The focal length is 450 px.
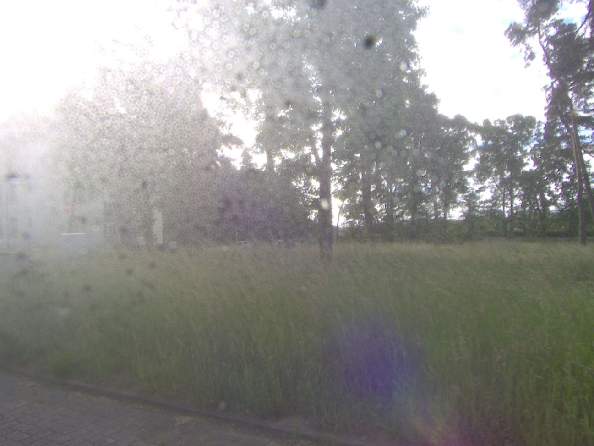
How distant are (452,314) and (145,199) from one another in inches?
944

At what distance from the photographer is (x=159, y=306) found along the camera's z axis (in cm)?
503

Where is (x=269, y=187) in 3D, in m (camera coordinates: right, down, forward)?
(-1.30, -1.63, 21.53)

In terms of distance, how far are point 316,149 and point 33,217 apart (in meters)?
39.2

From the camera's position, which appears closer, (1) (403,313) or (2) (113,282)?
(1) (403,313)

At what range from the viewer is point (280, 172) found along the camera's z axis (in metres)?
20.0

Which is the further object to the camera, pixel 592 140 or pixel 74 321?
pixel 592 140

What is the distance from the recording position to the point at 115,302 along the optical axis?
5.10 metres

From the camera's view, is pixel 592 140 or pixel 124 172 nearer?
pixel 124 172

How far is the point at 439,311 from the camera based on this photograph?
12.2ft

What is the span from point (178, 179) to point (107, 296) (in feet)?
77.1

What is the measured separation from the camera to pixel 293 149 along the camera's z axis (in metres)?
19.3

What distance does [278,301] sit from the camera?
15.5ft

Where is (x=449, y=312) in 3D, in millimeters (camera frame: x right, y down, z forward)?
(1244, 705, 3668)

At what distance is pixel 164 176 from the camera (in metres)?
29.5

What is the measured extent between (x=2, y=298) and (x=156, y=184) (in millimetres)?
18242

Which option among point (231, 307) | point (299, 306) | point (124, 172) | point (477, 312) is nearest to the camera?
point (477, 312)

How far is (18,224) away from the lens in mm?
48154

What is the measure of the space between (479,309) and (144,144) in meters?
13.5

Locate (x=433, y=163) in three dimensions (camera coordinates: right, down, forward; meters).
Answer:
(14.77, -6.16, 49.34)

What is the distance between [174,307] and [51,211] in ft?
160

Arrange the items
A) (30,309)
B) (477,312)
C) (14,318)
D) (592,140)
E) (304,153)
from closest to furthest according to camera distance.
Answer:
(477,312), (30,309), (14,318), (304,153), (592,140)

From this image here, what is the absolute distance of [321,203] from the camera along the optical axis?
1974cm
